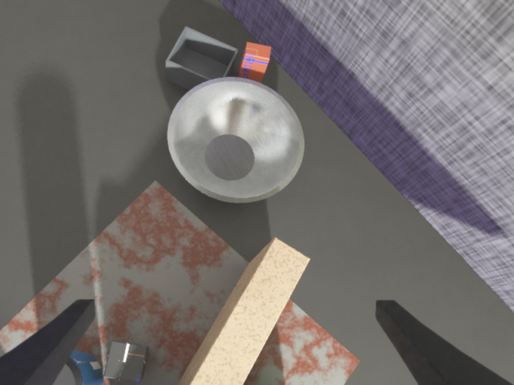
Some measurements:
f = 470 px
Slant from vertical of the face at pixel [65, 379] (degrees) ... 90
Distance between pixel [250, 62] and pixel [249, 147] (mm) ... 91
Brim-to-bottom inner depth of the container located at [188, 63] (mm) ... 33
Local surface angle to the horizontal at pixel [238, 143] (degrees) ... 0
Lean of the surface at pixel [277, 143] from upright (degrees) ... 39
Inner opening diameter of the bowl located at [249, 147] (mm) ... 129
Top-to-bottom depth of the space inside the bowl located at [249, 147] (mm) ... 50
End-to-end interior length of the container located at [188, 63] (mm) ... 61
